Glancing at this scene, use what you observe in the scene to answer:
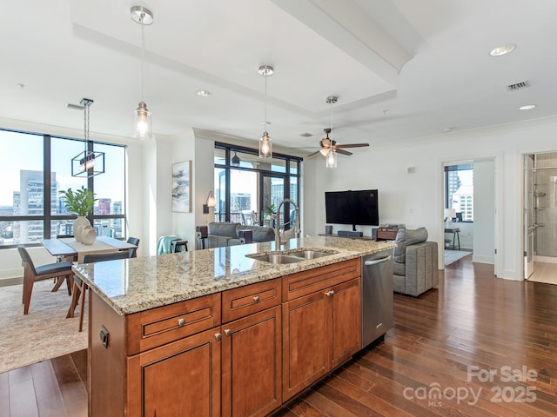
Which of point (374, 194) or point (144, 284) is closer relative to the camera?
point (144, 284)

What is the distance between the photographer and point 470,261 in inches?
261

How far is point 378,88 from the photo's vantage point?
3.04 m

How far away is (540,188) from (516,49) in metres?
5.23

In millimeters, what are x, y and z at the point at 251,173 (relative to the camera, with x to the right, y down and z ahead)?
(-669, -860, 7078)

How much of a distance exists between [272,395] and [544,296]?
175 inches

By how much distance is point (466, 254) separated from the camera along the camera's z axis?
24.6 ft

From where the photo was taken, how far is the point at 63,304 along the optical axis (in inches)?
151

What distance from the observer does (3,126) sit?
5113 millimetres

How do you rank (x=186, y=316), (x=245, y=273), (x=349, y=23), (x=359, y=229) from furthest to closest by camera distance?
(x=359, y=229), (x=349, y=23), (x=245, y=273), (x=186, y=316)

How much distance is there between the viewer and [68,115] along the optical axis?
4.83 metres

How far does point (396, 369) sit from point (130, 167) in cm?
647

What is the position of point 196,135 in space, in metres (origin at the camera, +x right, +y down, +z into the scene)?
(-1.62, -1.45, 5.73)

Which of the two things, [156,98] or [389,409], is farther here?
[156,98]

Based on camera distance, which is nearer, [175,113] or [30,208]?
[175,113]

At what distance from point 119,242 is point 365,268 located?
3592 mm

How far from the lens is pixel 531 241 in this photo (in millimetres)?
5547

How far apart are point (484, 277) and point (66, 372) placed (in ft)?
20.0

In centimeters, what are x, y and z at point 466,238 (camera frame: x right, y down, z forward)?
(537, 86, 831)

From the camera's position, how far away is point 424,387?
6.79 feet

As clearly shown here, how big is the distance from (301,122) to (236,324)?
13.9 ft

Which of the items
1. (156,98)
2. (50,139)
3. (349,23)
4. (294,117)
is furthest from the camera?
(50,139)

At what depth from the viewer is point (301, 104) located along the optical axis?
141 inches
